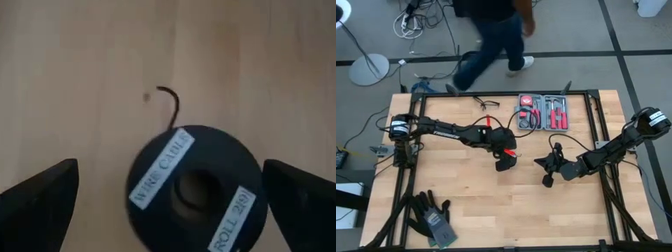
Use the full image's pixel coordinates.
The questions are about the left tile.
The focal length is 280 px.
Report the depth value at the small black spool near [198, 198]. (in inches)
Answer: 5 in
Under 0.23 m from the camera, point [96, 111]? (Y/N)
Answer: Y
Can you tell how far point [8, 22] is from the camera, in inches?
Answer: 7 in
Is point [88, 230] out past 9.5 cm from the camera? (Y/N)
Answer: Y
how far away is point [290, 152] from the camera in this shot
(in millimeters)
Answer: 176 mm
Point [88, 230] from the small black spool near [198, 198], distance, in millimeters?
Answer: 68 mm
